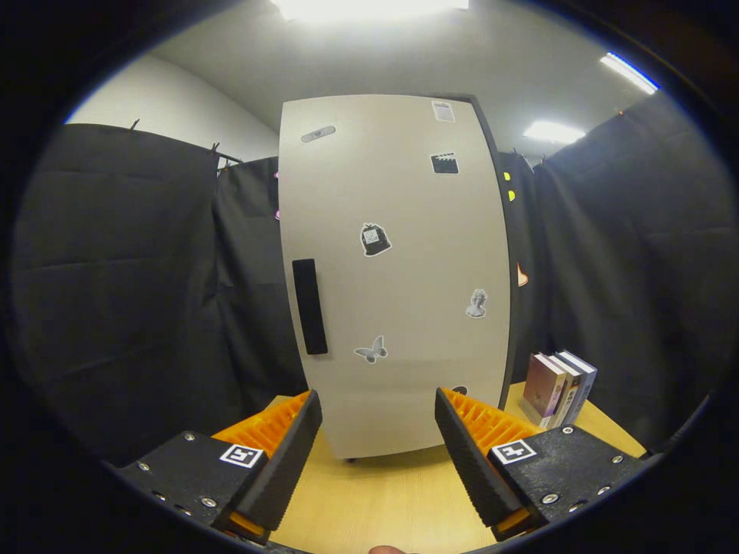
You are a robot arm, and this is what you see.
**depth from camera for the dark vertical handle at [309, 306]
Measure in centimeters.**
About 32.8 cm.

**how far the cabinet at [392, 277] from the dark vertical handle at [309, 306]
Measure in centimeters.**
I'd say 12.1 cm.

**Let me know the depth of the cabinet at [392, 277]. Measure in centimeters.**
Around 33.9 cm.

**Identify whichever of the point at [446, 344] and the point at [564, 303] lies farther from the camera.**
The point at [564, 303] is deeper.

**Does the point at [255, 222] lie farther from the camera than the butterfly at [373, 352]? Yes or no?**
yes

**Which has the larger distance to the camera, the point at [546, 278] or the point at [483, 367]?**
It would be the point at [546, 278].

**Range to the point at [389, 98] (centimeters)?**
Somewhere near 31.9 cm.

